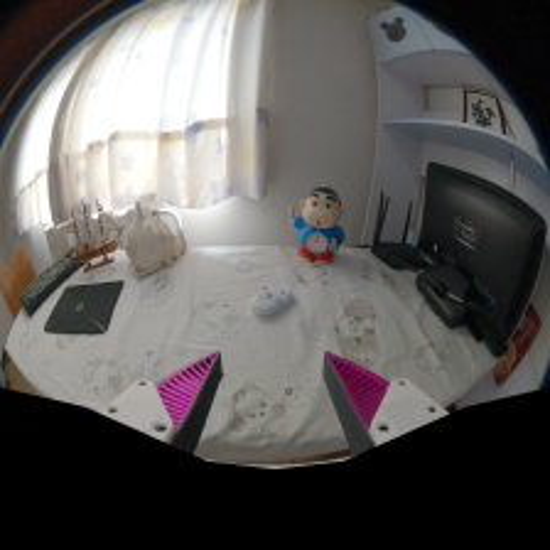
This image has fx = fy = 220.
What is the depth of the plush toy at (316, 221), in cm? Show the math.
Physical span ≈ 21.6 cm
Endpoints: (314, 187), (320, 261)
Apparent span = √((320 - 314)² + (261 - 187)²) = 74 px
Depth = focal length · physical span / apparent span = 220 · 21.6 / 74 = 64.2 cm
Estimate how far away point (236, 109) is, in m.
0.624
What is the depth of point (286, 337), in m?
0.389
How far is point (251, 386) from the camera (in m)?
0.294
